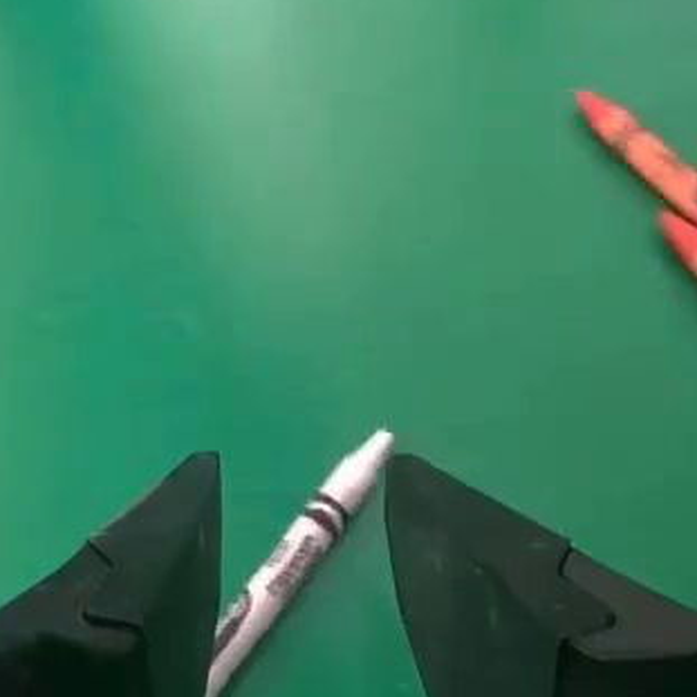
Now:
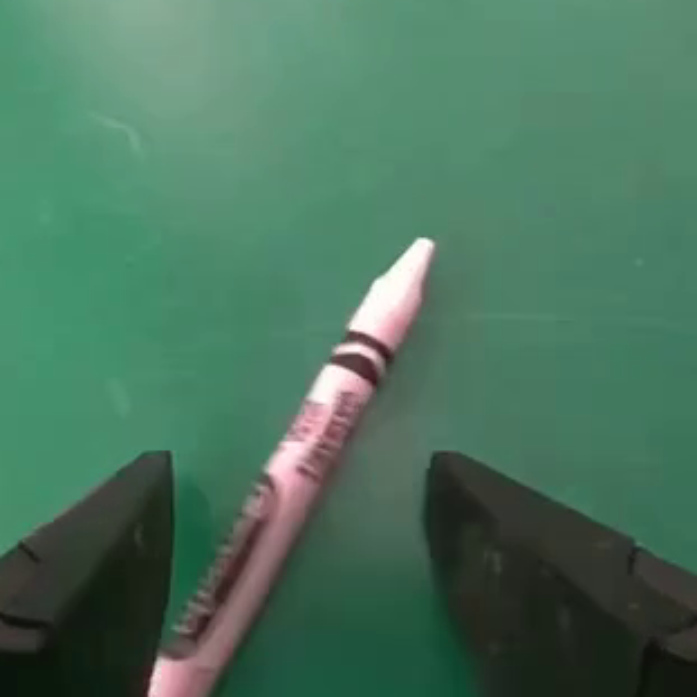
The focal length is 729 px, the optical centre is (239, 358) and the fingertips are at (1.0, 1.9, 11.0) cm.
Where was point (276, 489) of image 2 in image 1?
[250, 599]
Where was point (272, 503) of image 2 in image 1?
[245, 608]
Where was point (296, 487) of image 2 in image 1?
[264, 599]
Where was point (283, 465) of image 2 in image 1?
[256, 583]
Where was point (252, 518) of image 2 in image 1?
[231, 617]
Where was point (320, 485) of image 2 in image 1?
[282, 600]
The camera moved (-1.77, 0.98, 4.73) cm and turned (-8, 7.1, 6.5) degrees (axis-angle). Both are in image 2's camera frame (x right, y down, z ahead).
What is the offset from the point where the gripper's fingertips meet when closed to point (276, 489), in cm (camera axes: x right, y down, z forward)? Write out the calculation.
Same point in image 1: (250, 599)
Lens distortion: small
Corrected for the turn = (250, 599) rotated by (8, -7.1, -6.5) degrees = (181, 494)
Disparity in x = 181 - 276 = -95 px
Pixels from centre = 181 - 239 = -58 px
Depth = (focal length × move right - pixels from centre × move ahead) / disparity = (729 × (-1.77) - (-58) × 4.73) / (-95) = (-1290.33 - (-274.34)) / (-95) = -1015.99 / (-95) = 10.7 cm
Right of the camera = (x - centre x) × depth / focal length = (276 - 239) × 10.7 / 729 = 0.5 cm
Down from the camera = (y - centre y) × depth / focal length = (489 - 358) × 10.7 / 729 = 1.9 cm
From the fingertips = (right, down, depth) - fingertips = (0.5, 1.9, 10.7) - (1.0, 1.9, 11.0) = (-0.5, 0.0, -0.3) cm
Between the fingers? yes
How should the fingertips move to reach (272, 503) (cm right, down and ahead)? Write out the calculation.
Same point in image 1: (245, 608)
Lens distortion: small
Corrected for the turn = (245, 608) rotated by (8, -7.1, -6.5) degrees = (178, 503)
Disparity in x = 178 - 272 = -94 px
Pixels from centre = 178 - 239 = -61 px
Depth = (focal length × move right - pixels from centre × move ahead) / disparity = (729 × (-1.77) - (-61) × 4.73) / (-94) = (-1290.33 - (-288.53)) / (-94) = -1001.8 / (-94) = 10.7 cm
Right of the camera = (x - centre x) × depth / focal length = (272 - 239) × 10.7 / 729 = 0.5 cm
Down from the camera = (y - centre y) × depth / focal length = (503 - 358) × 10.7 / 729 = 2.1 cm
From the fingertips = (right, down, depth) - fingertips = (0.5, 2.1, 10.7) - (1.0, 1.9, 11.0) = (-0.5, 0.2, -0.3) cm
Between the fingers? yes
